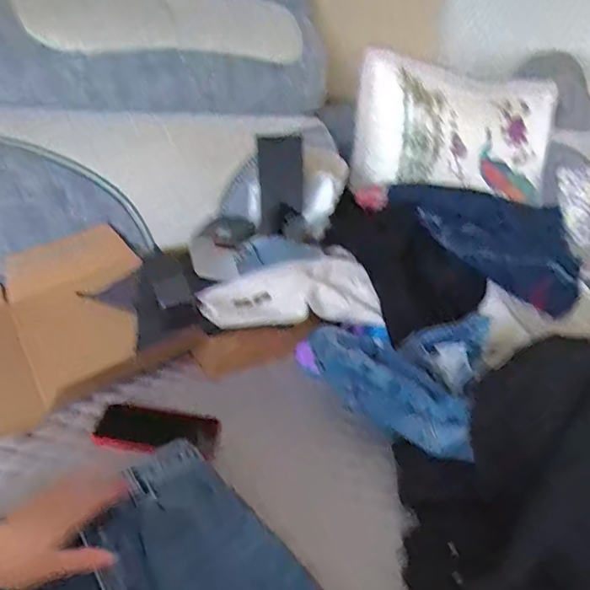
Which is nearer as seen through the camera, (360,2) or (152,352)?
(152,352)

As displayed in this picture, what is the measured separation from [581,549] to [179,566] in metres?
0.379

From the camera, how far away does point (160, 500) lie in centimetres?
59.2

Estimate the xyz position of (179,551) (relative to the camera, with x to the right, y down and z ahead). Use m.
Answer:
(-0.121, 0.270, 0.547)

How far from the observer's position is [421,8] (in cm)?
149.2

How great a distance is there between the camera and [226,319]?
81.4 centimetres

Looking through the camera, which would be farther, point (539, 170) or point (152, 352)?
point (539, 170)

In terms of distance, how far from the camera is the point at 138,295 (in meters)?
0.990

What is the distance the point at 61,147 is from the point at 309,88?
67.3 centimetres

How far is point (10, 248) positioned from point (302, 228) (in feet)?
1.972

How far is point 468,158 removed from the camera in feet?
5.193

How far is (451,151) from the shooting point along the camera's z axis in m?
1.543

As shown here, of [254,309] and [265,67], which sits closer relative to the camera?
[254,309]

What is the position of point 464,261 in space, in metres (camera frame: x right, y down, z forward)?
(0.310, -0.061, 0.947)

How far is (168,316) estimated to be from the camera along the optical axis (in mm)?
1024

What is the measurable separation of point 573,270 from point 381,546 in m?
0.692

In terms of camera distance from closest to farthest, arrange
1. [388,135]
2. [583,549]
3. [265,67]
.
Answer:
[583,549], [265,67], [388,135]

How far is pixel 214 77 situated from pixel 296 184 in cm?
31.6

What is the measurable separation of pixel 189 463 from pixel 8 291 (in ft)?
1.932

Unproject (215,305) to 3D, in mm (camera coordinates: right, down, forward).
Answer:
(-131, 17, 852)

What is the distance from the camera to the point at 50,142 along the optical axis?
4.350 feet

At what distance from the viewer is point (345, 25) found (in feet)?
4.602

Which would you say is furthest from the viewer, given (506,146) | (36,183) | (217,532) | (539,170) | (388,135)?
(539,170)
